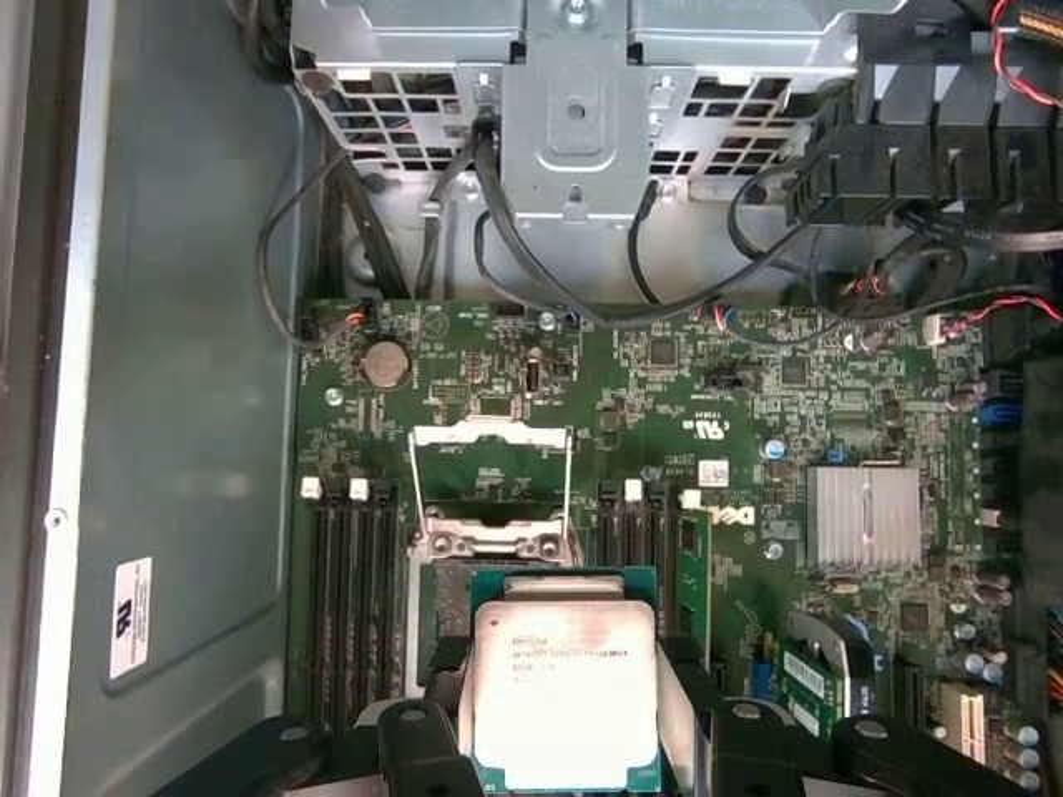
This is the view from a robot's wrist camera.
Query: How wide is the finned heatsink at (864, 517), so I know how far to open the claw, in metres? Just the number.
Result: 0.046
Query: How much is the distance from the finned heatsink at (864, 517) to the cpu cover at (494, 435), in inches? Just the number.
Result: 6.3
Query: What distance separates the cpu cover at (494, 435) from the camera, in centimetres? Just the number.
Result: 28.8
